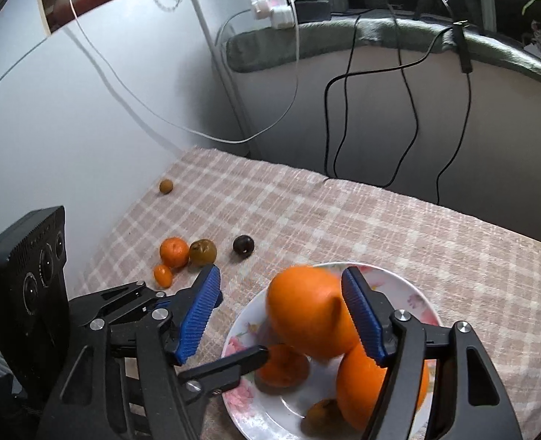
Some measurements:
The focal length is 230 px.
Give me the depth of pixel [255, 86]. 16.8 in
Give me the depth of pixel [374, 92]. 11.5 in
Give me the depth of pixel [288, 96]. 15.7 in
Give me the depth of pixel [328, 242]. 9.6 in
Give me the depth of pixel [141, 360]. 2.1 in
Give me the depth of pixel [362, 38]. 8.8 in
